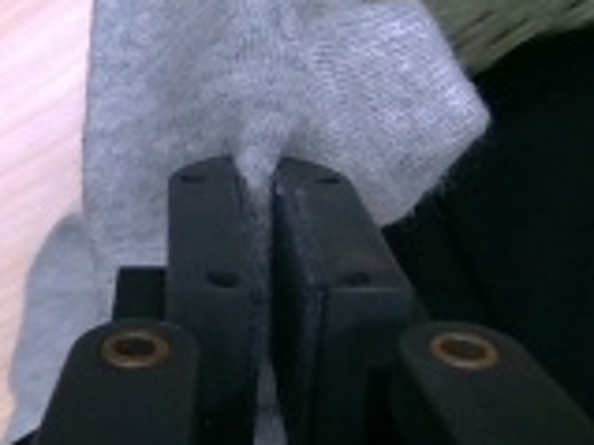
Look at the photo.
Between the surface at column 65, row 24 and the surface at column 158, row 424, the one that lies farther from the camera is the surface at column 65, row 24.
The surface at column 506, row 428 lies at roughly 68 millimetres from the camera.
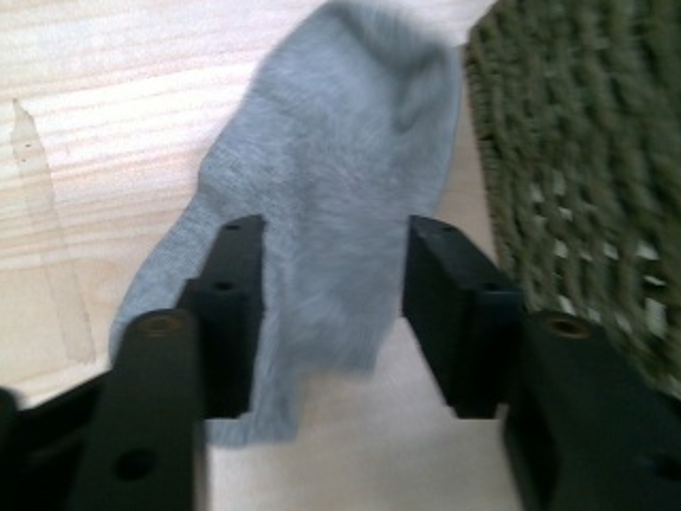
The grey sock @ column 333, row 201 lies at roughly 159 millimetres from the camera.
